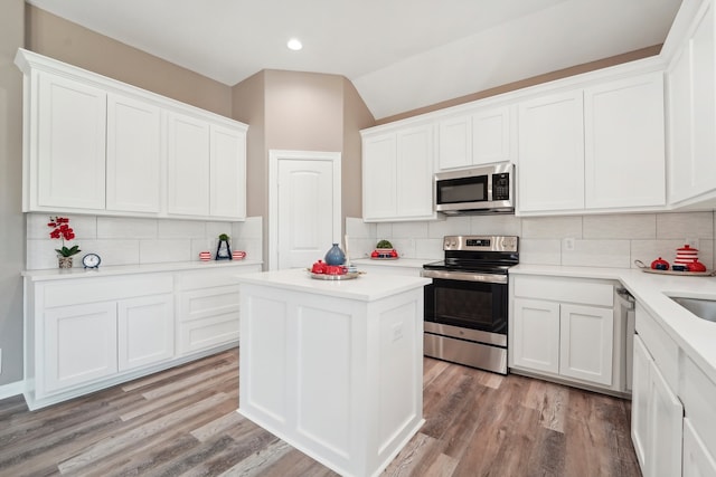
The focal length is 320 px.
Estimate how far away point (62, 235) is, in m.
2.54
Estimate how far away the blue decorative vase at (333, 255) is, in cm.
195.8
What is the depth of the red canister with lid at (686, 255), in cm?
227.3
